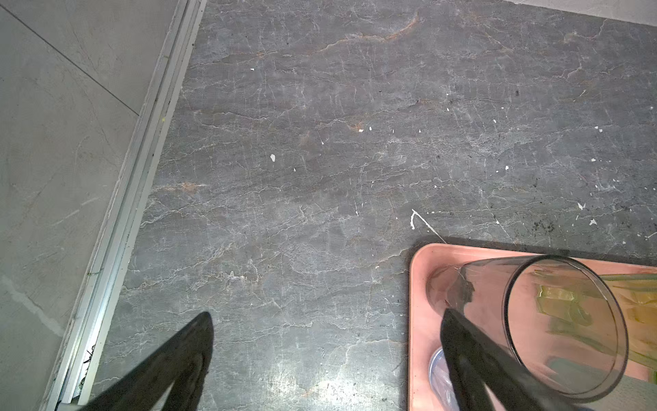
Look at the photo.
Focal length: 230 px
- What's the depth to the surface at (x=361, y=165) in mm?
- About 320 mm.
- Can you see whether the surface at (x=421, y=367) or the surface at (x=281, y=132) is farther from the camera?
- The surface at (x=281, y=132).
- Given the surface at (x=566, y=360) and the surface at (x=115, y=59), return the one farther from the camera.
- The surface at (x=115, y=59).
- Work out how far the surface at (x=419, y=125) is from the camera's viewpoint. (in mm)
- About 339 mm.
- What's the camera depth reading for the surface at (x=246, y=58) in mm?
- About 349 mm.
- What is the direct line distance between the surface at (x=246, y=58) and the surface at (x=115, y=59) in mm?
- About 175 mm.
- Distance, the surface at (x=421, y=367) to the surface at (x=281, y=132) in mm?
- About 327 mm.
